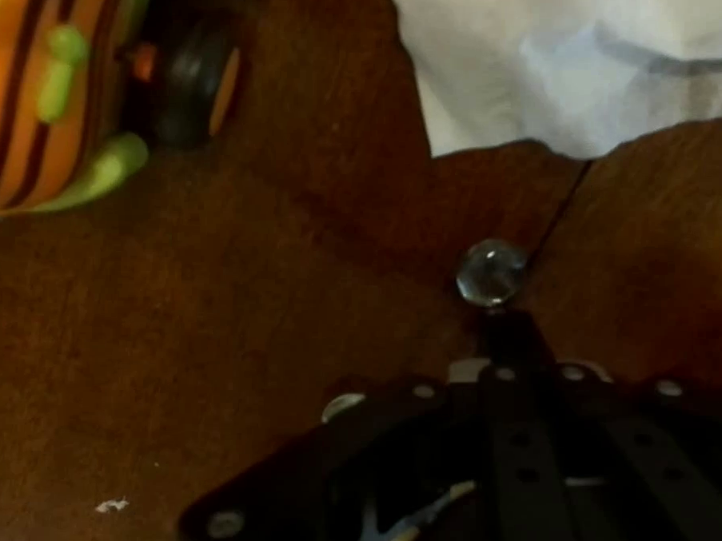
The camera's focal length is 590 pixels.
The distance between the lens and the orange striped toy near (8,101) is four inches.
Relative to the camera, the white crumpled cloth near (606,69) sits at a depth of five inches.
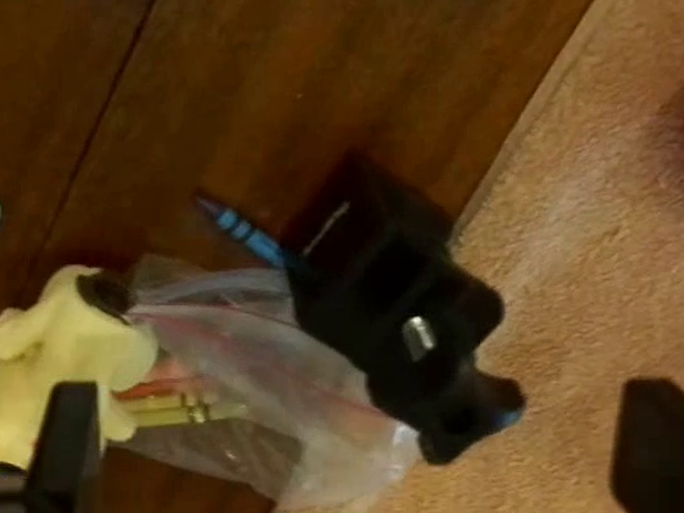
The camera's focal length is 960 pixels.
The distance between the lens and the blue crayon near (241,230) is fifteen inches.
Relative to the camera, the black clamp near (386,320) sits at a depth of thirteen inches.
